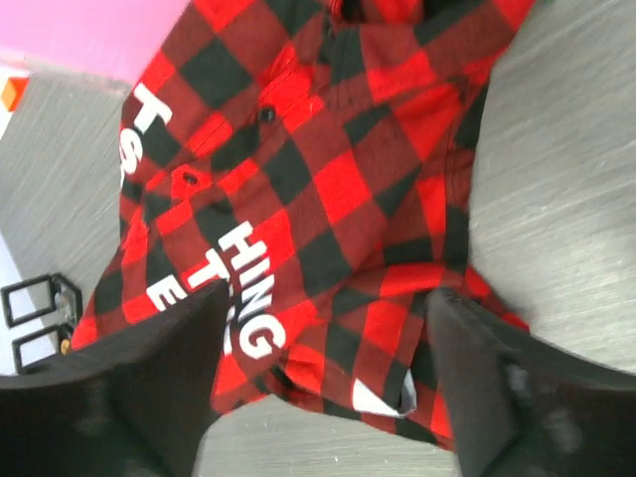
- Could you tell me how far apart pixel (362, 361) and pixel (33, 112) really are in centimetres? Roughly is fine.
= 57
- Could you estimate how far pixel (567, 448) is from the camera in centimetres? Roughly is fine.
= 6
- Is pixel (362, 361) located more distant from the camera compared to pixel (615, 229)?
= Yes
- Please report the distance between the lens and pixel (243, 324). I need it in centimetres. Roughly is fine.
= 32
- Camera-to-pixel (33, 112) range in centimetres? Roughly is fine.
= 61
